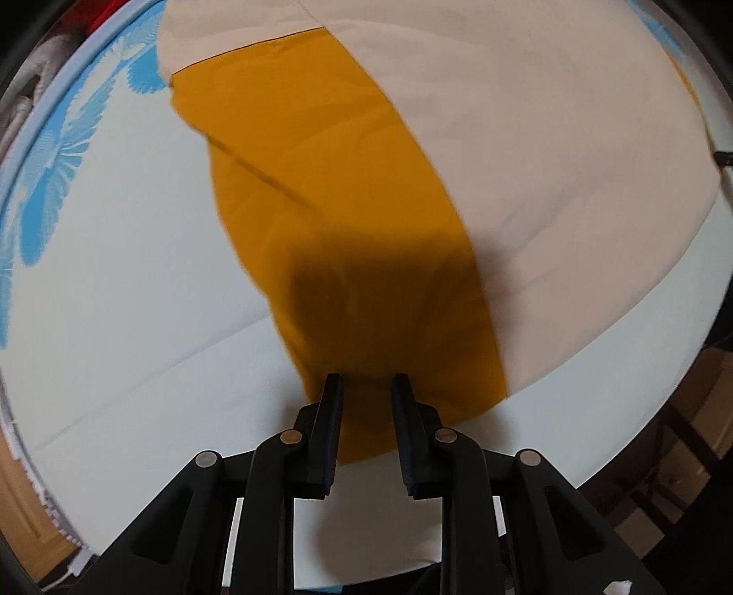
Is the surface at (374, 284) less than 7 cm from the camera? Nope
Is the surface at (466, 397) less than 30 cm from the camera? Yep
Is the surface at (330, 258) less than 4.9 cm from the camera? Nope
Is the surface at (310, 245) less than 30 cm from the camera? Yep
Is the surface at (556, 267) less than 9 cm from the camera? Nope
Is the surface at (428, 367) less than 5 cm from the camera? Nope
